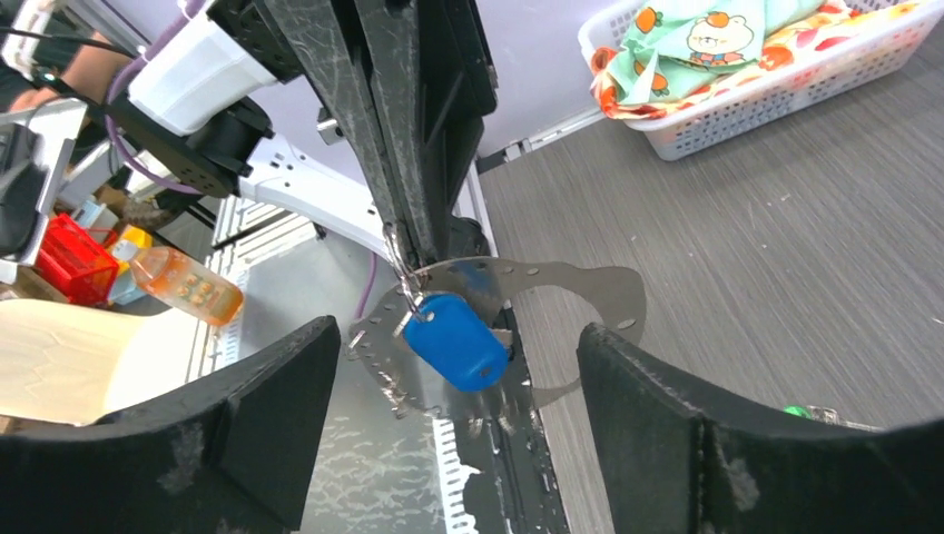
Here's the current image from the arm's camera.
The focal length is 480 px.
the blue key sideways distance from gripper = Left: 0.2 centimetres.
